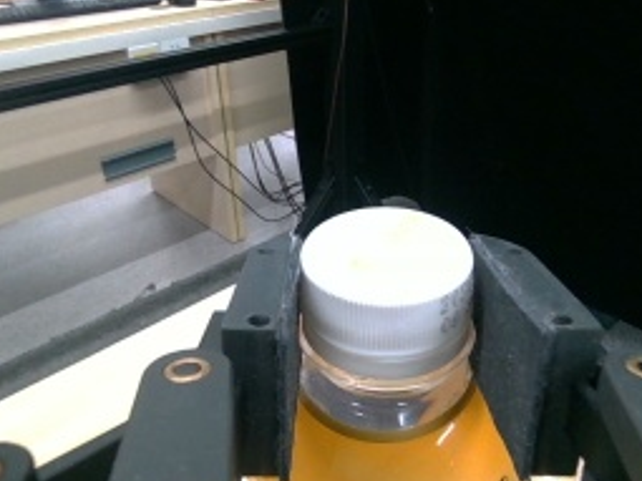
distance from camera to the bottle seen at [386, 452] (meters): 0.08
the point at [182, 260] camera range (meters): 1.79
the point at [245, 139] distance from lens (meters): 1.75
the bottle seen at [386, 452] ↔ the point at [182, 260] distance (meters): 1.77
depth gap the point at [129, 215] vs the point at [172, 326] (meters): 1.50
the point at [441, 384] distance from lens (meters): 0.08
